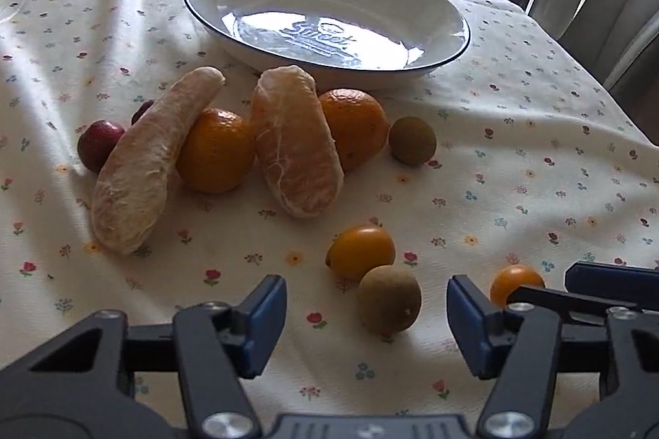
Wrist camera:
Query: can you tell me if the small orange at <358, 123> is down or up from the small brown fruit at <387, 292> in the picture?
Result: Up
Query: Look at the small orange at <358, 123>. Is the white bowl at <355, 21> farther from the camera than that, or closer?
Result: Farther
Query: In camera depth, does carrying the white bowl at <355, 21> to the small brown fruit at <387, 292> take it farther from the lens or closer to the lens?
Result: Closer
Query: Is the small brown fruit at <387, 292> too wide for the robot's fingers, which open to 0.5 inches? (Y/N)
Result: Y
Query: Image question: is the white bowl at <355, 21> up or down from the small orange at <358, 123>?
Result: Up
